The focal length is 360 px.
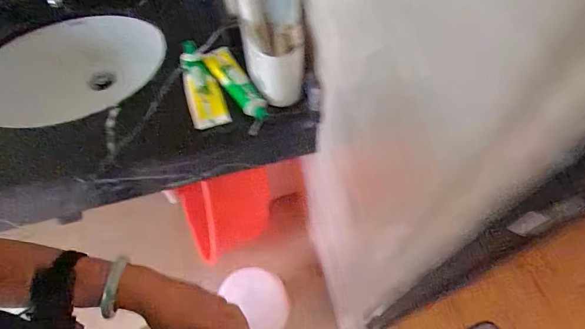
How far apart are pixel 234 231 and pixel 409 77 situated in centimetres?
74.7

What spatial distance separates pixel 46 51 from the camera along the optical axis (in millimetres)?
920

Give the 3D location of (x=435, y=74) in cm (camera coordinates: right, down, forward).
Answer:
(32.9, -20.8, 83.0)

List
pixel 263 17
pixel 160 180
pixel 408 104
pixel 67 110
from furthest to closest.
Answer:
pixel 67 110, pixel 408 104, pixel 160 180, pixel 263 17

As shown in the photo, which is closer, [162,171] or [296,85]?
[296,85]

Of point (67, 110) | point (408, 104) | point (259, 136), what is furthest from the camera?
point (67, 110)

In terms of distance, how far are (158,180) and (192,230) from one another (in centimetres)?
50.9

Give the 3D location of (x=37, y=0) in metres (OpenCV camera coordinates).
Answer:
(-0.604, -0.389, 0.854)

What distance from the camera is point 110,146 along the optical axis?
655 millimetres

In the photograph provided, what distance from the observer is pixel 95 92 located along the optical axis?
0.975 meters

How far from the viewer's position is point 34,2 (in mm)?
858

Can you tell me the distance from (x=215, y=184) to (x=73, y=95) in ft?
1.559

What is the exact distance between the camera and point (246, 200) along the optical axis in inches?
47.46

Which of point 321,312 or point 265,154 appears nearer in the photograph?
point 265,154

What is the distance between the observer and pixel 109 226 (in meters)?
1.150

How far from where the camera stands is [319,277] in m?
1.329

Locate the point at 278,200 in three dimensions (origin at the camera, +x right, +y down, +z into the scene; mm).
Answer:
(-48, 119, 1207)

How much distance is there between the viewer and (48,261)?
0.396 metres

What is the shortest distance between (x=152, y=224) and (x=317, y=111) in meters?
0.795

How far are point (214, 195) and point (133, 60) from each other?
48.6cm

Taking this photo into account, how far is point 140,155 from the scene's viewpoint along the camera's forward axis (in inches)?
26.49

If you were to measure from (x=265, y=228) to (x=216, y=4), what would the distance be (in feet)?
2.321

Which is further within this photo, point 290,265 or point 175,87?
point 290,265
